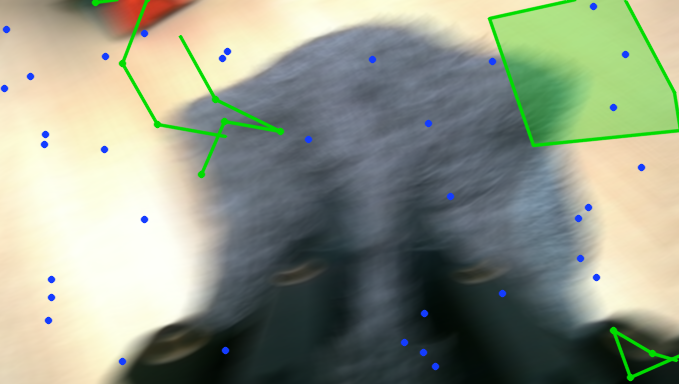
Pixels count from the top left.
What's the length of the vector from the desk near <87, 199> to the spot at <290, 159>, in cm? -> 7.8 centimetres.
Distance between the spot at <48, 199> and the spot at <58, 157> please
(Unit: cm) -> 1.7 centimetres.
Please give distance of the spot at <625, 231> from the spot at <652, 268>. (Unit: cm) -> 1.4 centimetres.
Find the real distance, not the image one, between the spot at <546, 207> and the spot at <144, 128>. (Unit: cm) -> 14.5 centimetres.
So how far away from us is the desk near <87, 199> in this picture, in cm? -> 12.2 centimetres.
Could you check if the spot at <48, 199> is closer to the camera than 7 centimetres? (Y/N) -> N.
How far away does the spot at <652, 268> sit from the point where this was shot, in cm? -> 11.8 centimetres.
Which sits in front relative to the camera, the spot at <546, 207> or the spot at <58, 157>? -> The spot at <546, 207>.
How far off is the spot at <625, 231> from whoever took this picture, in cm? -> 12.3 centimetres.
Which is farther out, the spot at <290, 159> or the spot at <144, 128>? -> The spot at <144, 128>.
